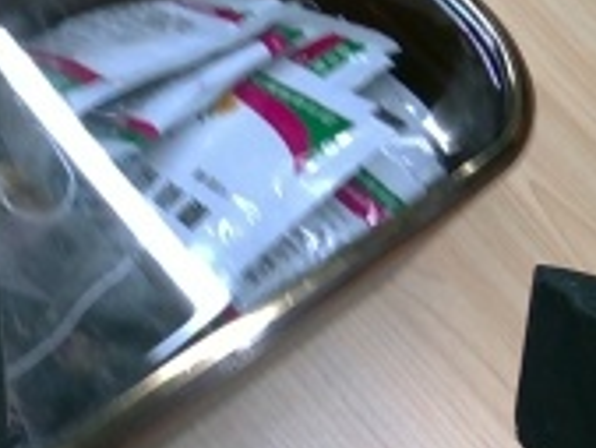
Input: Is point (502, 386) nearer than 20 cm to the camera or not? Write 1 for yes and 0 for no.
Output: 0
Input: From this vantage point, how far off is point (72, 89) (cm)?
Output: 18.7
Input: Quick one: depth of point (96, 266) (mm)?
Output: 157
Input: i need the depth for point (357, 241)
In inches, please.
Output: 7.0
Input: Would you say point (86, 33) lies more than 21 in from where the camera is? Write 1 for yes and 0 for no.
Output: 0
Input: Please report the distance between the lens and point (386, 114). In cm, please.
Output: 21.5
